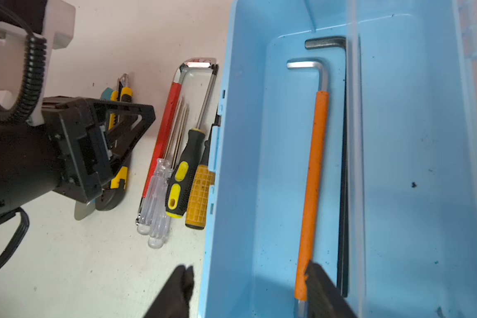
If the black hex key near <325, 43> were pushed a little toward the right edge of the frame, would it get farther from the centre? Yes.
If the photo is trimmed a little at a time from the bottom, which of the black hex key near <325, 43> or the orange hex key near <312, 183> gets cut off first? The orange hex key.
